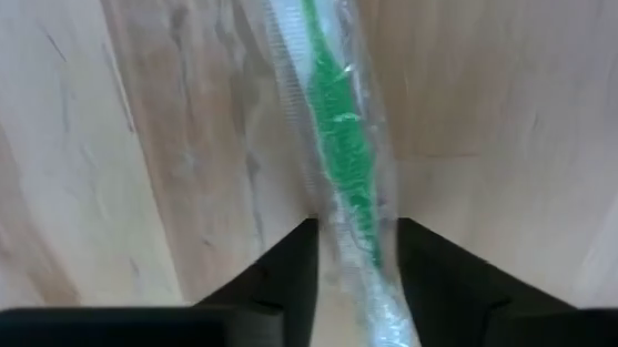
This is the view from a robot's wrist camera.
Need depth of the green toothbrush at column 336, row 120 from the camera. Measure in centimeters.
8.6 cm
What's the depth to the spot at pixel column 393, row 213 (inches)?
4.1 in
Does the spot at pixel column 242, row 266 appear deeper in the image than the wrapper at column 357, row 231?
yep
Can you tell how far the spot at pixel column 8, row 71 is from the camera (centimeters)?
8.8 cm
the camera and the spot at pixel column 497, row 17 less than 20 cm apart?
yep
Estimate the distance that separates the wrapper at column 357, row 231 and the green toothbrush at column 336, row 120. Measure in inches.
1.3 in
